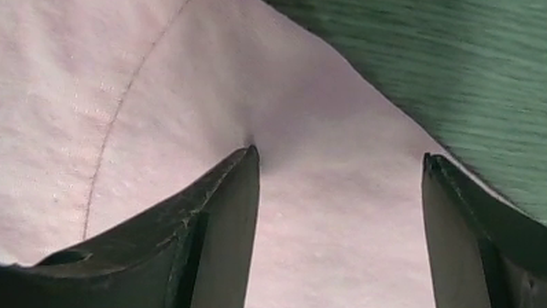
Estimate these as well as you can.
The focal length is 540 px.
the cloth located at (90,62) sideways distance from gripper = left by 62 mm
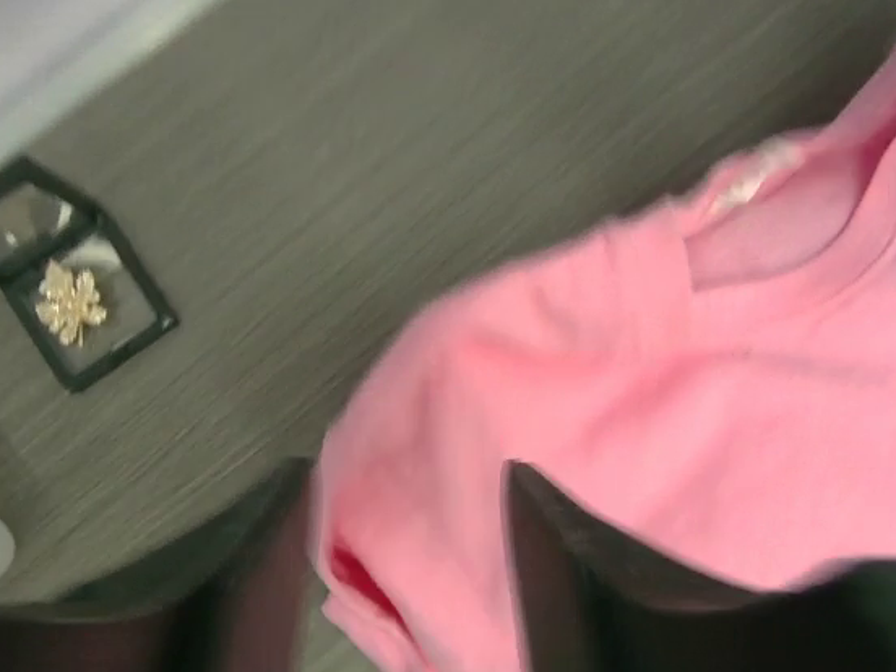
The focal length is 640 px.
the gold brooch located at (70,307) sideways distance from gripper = left by 180 mm
